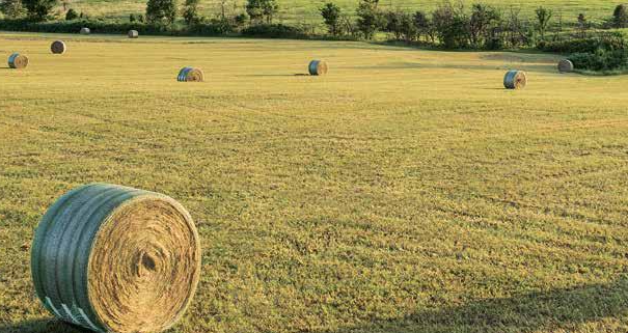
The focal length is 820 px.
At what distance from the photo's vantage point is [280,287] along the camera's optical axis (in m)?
10.2

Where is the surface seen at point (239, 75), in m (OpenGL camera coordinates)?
(-3.73, 4.56, -40.83)

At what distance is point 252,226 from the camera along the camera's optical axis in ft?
42.3

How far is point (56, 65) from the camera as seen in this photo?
4482cm

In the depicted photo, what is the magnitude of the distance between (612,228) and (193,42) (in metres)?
63.3

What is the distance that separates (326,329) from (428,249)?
336 cm

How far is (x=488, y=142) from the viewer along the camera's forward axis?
20823 mm

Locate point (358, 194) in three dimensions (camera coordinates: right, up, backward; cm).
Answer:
(83, -52, -1530)

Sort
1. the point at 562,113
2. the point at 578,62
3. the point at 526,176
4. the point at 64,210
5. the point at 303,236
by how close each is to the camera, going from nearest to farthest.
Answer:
1. the point at 64,210
2. the point at 303,236
3. the point at 526,176
4. the point at 562,113
5. the point at 578,62

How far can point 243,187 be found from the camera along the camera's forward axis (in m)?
15.6

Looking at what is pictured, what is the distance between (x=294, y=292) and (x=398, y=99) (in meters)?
20.1

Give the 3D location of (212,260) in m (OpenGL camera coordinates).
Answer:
(-1.40, -1.30, -11.21)

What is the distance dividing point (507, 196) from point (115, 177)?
7.50 m

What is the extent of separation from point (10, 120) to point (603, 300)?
702 inches

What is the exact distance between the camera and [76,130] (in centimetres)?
2153

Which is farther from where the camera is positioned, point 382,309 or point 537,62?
point 537,62

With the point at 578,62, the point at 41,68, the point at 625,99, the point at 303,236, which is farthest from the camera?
the point at 578,62

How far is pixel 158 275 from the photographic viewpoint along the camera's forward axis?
8.82m

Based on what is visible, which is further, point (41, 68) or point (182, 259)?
point (41, 68)

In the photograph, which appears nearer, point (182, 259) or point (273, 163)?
point (182, 259)

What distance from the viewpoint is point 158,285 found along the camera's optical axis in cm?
881

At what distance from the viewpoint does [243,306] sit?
9.62 meters

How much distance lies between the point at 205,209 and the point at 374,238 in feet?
10.2
